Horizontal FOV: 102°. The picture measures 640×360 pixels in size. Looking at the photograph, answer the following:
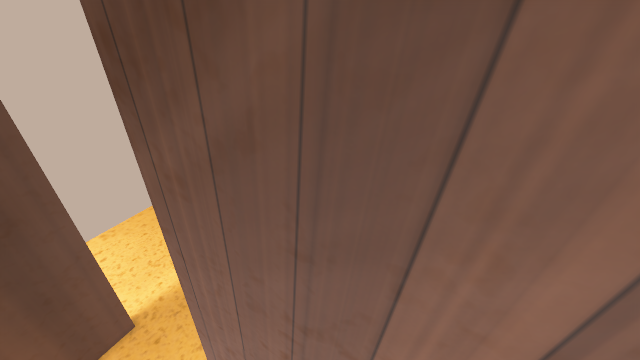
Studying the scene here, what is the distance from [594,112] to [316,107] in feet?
0.62

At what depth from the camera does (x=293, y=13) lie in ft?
0.69

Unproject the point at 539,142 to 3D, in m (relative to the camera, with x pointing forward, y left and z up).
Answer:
(0.173, -0.147, 0.025)

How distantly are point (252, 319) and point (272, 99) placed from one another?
18.55 inches

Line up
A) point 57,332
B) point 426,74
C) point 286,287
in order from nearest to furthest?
point 426,74 → point 286,287 → point 57,332

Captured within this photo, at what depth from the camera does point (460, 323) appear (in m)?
0.28

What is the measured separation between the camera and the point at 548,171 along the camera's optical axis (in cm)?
17.9

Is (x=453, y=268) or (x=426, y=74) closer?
(x=426, y=74)

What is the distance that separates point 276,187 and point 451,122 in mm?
202

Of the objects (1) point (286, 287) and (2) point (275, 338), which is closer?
(1) point (286, 287)

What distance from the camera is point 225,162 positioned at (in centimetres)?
34.0

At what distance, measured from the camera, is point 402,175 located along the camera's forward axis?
231 mm

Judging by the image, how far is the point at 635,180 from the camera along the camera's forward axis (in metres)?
0.16

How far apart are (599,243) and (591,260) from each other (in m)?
0.02

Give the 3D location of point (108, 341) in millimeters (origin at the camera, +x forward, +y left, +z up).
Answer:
(1657, 1352, -1032)

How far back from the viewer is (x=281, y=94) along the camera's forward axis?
0.25 meters

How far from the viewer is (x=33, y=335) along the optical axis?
1275 millimetres

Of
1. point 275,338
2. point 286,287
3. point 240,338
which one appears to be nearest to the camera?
point 286,287

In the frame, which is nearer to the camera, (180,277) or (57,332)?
(180,277)

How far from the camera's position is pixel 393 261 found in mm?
282

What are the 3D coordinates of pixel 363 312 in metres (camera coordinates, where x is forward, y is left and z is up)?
(0.349, -0.059, -0.179)

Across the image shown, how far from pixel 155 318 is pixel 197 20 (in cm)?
224.6

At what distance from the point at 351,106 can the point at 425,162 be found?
0.08m
